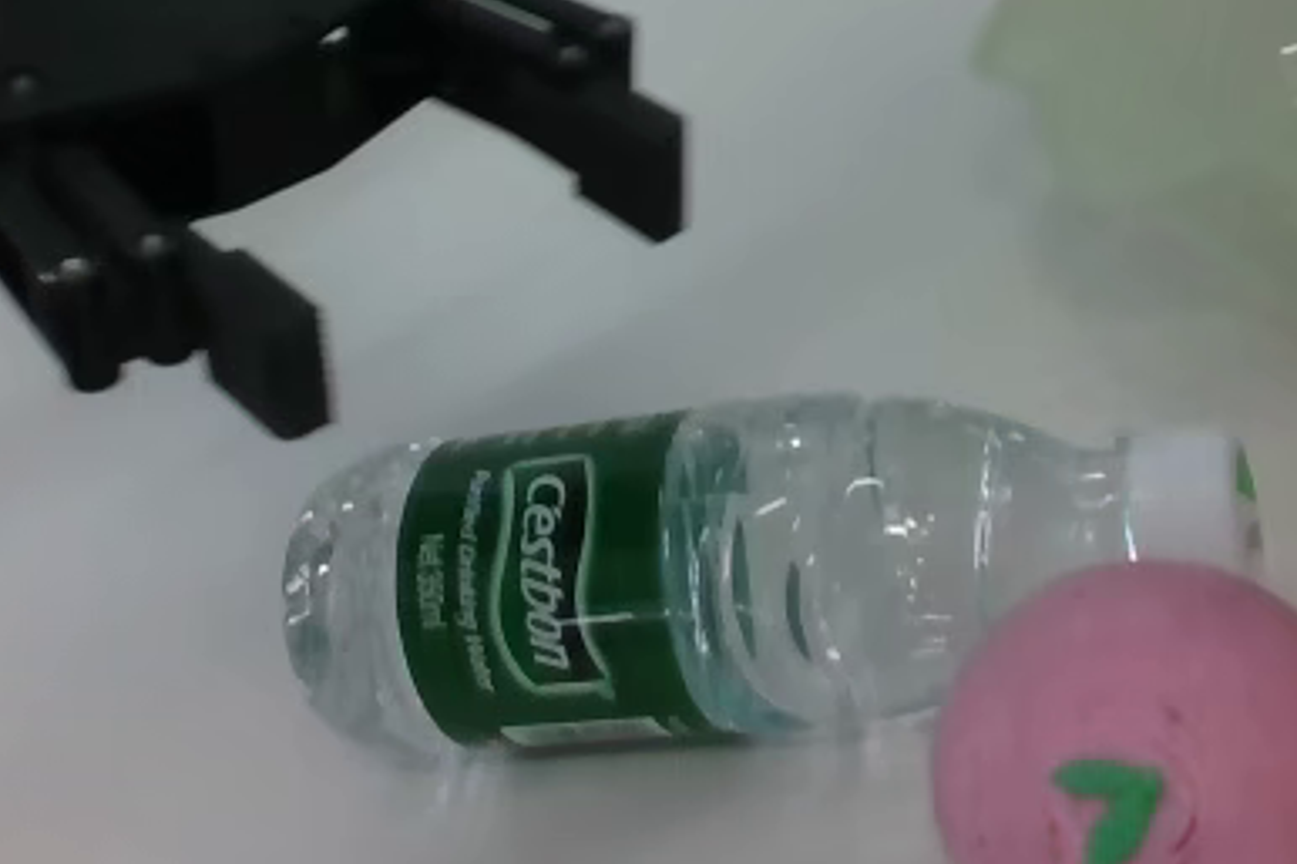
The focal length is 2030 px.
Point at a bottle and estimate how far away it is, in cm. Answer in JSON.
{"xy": [771, 569], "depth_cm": 35.8}
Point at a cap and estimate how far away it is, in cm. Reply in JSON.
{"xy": [1191, 479], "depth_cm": 34.5}
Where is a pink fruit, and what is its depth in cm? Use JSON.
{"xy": [1167, 764], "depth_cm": 28.1}
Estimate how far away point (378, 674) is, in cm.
38.5
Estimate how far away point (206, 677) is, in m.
0.470
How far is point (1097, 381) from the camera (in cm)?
45.1
